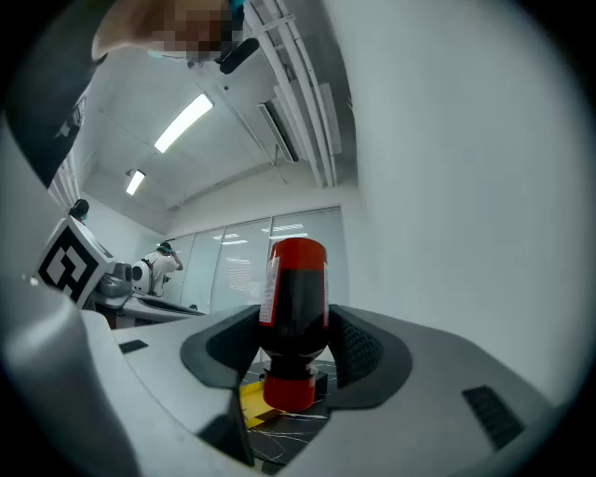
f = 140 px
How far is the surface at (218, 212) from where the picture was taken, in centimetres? 282.0 cm
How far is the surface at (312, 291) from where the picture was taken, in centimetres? 9.1 cm
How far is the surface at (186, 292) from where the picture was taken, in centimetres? 233.6 cm
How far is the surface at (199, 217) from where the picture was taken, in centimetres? 307.8 cm
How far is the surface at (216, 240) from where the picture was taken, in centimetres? 254.7 cm
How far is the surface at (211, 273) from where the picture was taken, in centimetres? 227.0 cm
